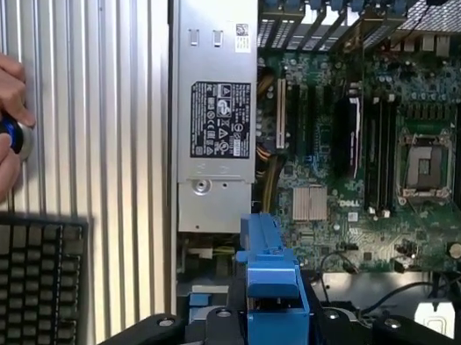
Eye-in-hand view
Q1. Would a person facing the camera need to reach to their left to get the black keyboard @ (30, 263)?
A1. No.

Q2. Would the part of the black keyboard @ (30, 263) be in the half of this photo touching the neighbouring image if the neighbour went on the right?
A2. No.

